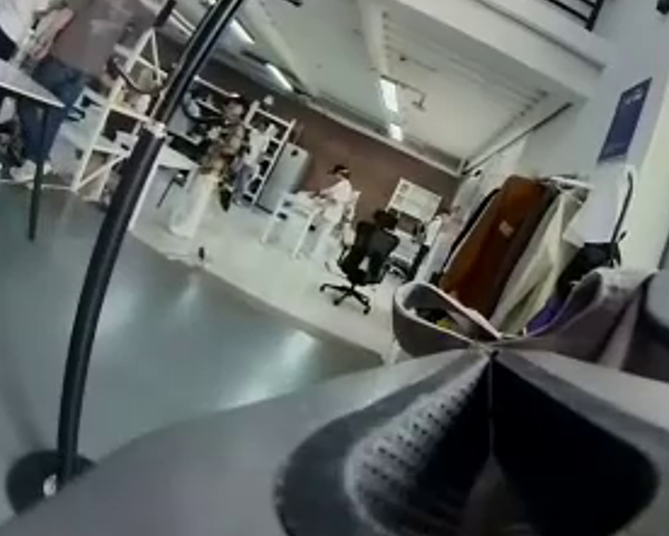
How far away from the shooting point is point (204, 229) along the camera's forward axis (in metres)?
5.039

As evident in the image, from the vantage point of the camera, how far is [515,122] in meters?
3.752

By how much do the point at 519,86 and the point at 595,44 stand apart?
121.7 centimetres

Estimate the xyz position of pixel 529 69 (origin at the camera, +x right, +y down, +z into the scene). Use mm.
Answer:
(1335, -1422, 2102)

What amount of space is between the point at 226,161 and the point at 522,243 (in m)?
3.684

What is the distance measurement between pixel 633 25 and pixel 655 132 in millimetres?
1264

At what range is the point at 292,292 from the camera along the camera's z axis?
4.260 meters

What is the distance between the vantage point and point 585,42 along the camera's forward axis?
185.3 cm

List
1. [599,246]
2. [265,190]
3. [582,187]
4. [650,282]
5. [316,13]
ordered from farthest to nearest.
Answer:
1. [265,190]
2. [316,13]
3. [582,187]
4. [599,246]
5. [650,282]

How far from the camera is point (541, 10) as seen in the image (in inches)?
74.64

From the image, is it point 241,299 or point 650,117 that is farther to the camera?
point 241,299

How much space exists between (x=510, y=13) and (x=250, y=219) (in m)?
5.107

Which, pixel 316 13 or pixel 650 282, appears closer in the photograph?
pixel 650 282

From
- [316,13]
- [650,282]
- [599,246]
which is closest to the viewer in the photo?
[650,282]

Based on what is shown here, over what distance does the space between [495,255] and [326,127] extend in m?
4.715

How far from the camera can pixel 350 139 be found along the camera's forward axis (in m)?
5.608

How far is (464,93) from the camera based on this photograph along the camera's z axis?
12.723 ft

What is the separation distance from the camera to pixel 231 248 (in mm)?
4812

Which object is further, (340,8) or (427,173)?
(427,173)

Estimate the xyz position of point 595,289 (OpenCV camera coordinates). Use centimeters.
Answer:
(9.9, 1.4, 12.1)

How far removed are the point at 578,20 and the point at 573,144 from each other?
127.3 centimetres

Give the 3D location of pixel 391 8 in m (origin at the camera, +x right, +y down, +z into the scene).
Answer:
(0.298, -1.949, 2.355)

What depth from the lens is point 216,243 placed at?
4671 millimetres
